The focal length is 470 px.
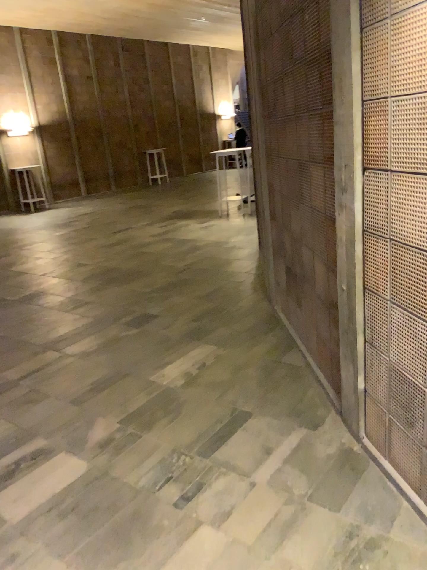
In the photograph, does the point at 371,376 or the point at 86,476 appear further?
the point at 86,476

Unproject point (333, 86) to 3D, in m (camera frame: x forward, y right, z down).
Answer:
(1.98, 0.51, -0.80)

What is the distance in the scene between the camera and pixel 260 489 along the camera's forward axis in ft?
6.86

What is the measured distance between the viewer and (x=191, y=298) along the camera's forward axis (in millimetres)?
4605

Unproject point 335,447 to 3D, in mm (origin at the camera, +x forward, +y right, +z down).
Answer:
(2297, 599, 819)

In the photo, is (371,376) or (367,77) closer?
(367,77)

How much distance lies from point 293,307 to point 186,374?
2.94 ft

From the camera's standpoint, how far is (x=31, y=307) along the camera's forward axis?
4914 millimetres

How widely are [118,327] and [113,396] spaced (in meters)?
1.17

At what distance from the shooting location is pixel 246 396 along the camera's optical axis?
2832 millimetres

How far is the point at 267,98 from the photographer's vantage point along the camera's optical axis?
3.28 meters

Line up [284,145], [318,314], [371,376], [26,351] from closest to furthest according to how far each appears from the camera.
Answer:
1. [371,376]
2. [318,314]
3. [284,145]
4. [26,351]

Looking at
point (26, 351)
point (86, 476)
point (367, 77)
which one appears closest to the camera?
point (367, 77)

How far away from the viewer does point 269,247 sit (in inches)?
148

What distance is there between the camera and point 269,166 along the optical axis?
135 inches

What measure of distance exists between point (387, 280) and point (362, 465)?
902 millimetres

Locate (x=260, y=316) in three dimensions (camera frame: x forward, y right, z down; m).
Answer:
(4.01, 0.40, 0.32)

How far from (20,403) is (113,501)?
125 cm

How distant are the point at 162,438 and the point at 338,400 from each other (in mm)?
955

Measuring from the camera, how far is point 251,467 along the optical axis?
2232 mm

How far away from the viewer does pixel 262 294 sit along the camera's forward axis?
4441 mm

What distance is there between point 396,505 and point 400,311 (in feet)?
2.66

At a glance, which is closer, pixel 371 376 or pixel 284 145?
pixel 371 376
